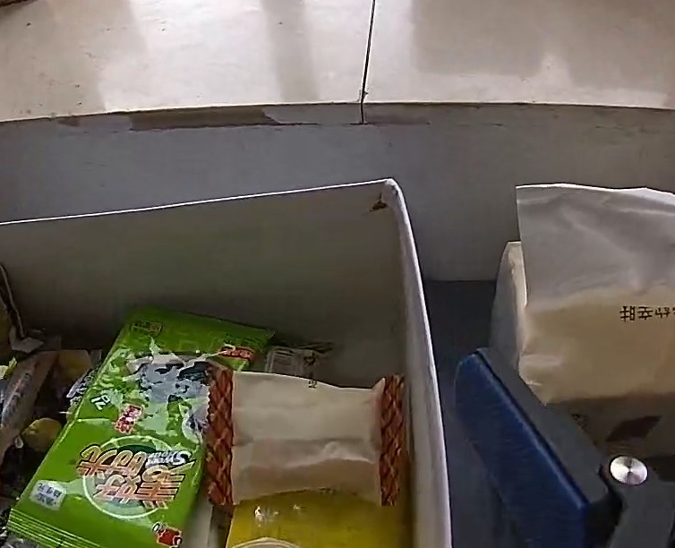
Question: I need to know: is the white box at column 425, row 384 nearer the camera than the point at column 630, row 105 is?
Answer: Yes

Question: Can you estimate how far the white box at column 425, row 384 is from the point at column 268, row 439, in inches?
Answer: Roughly 2.7 in in a straight line.

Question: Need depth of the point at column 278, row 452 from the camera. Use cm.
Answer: Maybe 21.2 cm.

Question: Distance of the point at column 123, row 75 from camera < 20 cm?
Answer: No

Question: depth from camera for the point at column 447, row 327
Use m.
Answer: Roughly 0.342 m from the viewpoint.

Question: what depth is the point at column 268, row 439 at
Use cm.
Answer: It's 21.6 cm away.

